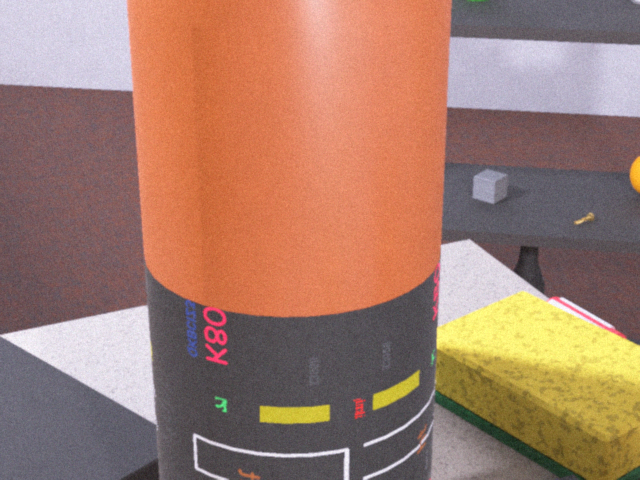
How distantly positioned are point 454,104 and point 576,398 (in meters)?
2.856

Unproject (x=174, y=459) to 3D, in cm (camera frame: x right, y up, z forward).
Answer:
(-4.4, -6.6, 36.8)

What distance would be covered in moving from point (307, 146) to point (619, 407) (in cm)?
25.9

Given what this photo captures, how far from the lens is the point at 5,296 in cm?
233.7

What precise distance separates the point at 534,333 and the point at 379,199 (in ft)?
0.879

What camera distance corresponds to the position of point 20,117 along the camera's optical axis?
10.716 ft

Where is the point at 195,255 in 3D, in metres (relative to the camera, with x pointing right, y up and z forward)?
(-0.033, -0.004, 0.328)

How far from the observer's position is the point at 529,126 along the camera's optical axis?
10.474 ft

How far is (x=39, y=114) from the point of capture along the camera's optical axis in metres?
3.288

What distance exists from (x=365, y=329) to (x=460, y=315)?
323 mm

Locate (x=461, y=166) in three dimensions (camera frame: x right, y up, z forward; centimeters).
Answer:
(23.6, 12.3, 205.0)

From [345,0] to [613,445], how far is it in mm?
268

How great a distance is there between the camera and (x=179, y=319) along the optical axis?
0.341m

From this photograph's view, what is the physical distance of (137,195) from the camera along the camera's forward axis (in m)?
2.782

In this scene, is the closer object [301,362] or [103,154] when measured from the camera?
[301,362]

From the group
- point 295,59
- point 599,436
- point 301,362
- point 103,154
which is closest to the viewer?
point 295,59

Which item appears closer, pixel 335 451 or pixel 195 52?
pixel 195 52

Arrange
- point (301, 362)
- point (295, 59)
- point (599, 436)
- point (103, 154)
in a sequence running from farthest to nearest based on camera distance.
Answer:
point (103, 154) → point (599, 436) → point (301, 362) → point (295, 59)

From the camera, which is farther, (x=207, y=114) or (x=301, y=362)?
(x=301, y=362)

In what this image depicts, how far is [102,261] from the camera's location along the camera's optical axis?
8.115 feet

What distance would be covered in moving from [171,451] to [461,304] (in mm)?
319

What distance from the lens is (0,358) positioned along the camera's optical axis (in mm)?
548

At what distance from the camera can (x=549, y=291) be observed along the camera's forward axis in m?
2.350
